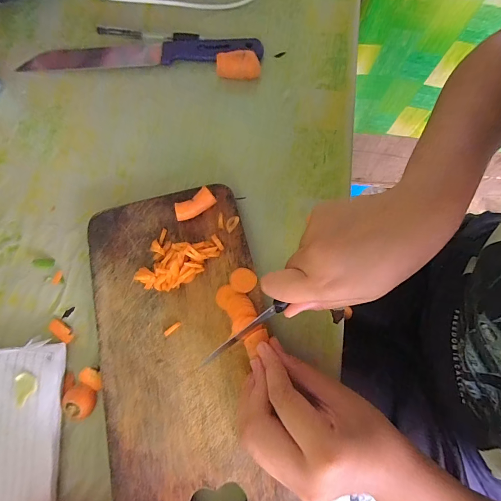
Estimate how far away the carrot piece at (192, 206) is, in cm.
27.5
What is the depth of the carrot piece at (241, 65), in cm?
33.2
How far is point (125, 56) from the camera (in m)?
0.34
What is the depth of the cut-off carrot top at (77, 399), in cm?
24.6
